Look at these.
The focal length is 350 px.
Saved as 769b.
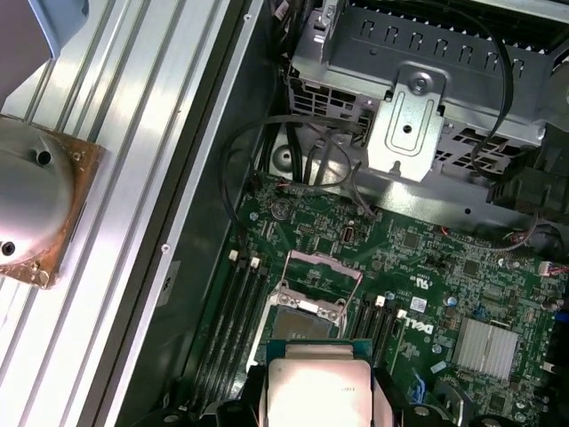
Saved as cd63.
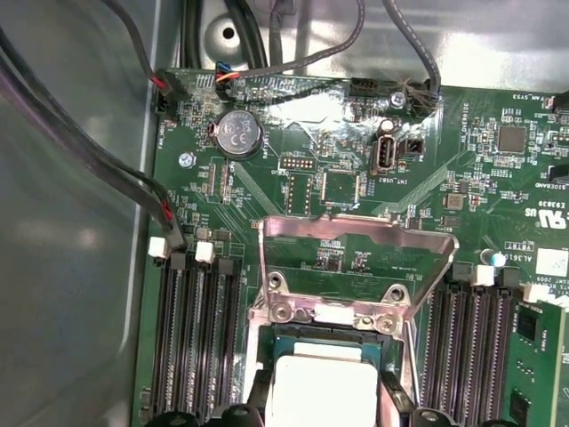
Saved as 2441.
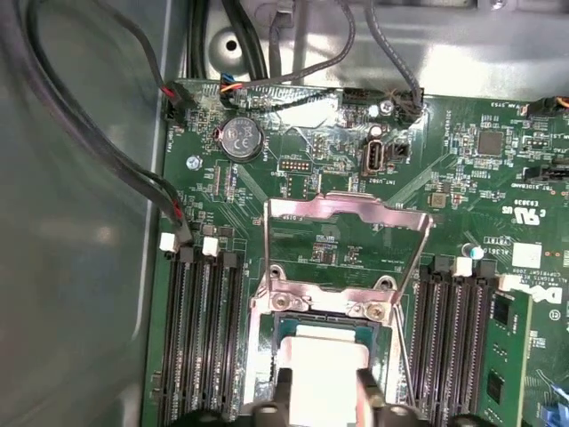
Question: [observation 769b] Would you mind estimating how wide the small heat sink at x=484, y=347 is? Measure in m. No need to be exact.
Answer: 0.05 m

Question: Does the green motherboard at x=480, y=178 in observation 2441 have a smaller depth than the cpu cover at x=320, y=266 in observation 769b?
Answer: yes

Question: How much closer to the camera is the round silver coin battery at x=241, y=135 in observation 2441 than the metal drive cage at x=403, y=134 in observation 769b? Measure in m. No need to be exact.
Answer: 0.07 m

